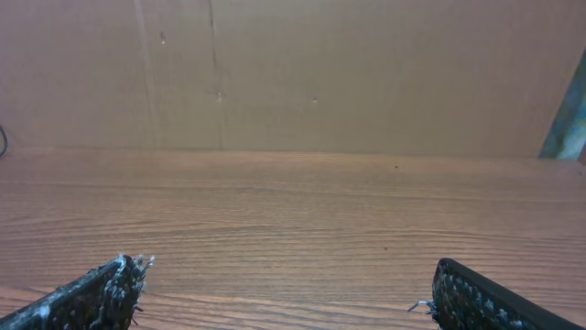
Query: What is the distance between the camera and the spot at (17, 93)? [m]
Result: It's about 0.620 m away.
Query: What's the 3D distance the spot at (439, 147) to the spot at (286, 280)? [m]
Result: Close to 0.464 m.
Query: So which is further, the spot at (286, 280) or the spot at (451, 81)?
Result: It's the spot at (451, 81).
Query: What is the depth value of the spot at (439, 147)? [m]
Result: It's roughly 0.620 m from the lens.
